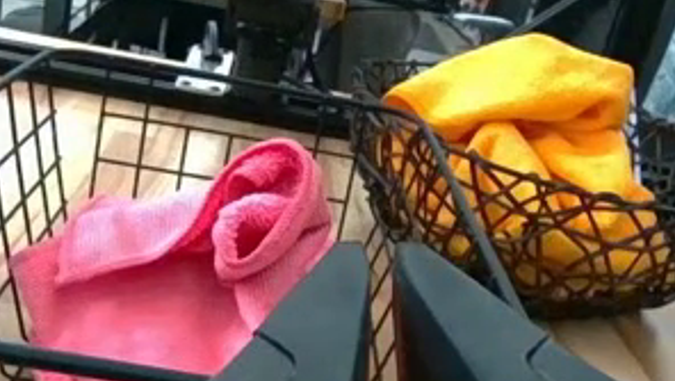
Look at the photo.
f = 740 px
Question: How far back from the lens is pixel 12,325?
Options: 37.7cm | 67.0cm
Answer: 37.7cm

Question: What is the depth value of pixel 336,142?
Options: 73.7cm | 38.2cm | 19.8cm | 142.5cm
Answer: 73.7cm

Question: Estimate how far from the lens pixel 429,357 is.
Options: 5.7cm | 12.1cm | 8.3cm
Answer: 8.3cm

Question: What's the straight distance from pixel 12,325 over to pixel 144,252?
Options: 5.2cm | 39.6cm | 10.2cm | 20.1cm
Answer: 10.2cm

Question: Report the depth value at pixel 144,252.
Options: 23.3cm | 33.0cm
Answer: 33.0cm

